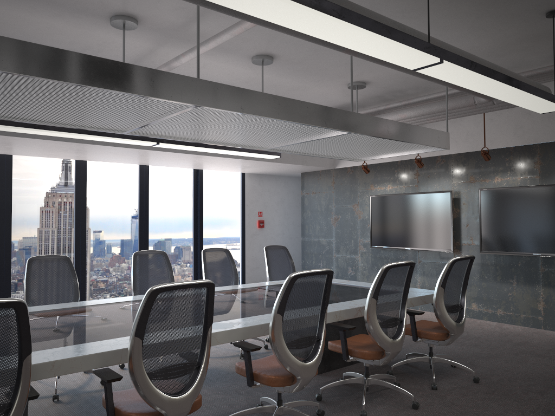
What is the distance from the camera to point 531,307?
6.63m

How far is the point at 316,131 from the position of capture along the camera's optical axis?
446cm

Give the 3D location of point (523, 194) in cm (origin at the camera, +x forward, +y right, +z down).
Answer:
(662, 339, -18)

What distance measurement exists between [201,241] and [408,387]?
6.13 m

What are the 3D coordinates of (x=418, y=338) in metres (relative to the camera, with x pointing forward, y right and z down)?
(4.50, 1.32, 1.22)

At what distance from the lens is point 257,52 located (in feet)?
17.4

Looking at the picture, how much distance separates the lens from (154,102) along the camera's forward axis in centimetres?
336

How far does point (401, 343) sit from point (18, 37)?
467 cm

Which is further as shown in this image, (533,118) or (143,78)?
(533,118)

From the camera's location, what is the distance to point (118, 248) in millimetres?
8672

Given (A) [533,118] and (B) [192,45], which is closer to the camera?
(B) [192,45]

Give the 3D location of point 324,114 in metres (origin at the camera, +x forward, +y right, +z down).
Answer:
(4.19, 0.41, -0.82)

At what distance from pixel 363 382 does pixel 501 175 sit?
437 centimetres

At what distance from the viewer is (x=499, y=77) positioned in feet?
11.3

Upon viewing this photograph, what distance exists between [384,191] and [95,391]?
593 centimetres

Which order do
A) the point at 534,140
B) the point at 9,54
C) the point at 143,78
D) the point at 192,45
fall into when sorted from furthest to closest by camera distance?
the point at 534,140, the point at 192,45, the point at 143,78, the point at 9,54

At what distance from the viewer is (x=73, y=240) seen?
26.8 feet

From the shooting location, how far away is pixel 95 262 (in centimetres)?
840

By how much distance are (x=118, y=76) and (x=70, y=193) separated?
5765mm

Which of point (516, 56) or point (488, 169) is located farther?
point (488, 169)

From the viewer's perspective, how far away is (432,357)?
4.57 meters

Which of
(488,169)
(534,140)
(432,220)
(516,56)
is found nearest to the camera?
(516,56)

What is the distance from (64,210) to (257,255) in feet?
13.5
